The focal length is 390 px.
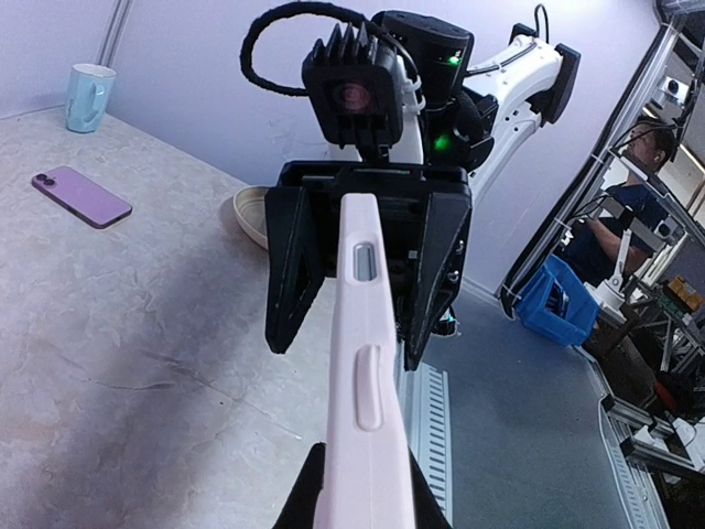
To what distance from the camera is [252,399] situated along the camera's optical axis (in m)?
0.318

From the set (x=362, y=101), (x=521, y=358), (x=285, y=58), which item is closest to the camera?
(x=362, y=101)

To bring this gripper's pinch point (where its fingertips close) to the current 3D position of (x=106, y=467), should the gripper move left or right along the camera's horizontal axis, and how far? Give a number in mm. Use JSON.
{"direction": "left", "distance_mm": 169}

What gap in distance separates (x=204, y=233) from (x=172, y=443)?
1.006 ft

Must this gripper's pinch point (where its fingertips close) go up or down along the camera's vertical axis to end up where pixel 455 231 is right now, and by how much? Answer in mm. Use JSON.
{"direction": "up", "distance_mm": 65}

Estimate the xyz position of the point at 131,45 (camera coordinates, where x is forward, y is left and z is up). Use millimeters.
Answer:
(662, 486, 480)

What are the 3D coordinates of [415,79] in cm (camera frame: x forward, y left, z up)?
(16.1, -2.8, 8.4)

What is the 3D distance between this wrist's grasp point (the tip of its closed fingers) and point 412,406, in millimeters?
329

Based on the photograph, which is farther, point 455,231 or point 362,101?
point 455,231

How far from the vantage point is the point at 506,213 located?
0.719m

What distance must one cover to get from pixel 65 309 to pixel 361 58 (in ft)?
1.071

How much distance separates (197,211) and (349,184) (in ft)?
1.308

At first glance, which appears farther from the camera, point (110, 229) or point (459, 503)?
point (110, 229)

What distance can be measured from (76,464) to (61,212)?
317 millimetres

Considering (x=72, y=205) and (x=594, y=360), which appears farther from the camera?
(x=594, y=360)

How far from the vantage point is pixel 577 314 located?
0.746 m

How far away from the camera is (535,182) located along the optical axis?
26.98 inches

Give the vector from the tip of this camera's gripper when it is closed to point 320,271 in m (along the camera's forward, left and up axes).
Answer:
(0.116, 0.019, 0.047)

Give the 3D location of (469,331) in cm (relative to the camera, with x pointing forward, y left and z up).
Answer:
(60.1, -18.6, -10.5)

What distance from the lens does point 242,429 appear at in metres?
0.288

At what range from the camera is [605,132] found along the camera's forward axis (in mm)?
609

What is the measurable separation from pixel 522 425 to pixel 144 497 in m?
0.443

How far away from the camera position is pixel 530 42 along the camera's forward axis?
379 millimetres

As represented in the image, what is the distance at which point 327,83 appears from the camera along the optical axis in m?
0.137

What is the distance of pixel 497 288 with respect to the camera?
0.784 m

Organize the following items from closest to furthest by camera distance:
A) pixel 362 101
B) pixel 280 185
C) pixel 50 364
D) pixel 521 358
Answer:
pixel 362 101, pixel 280 185, pixel 50 364, pixel 521 358

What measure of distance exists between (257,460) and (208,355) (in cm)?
11.1
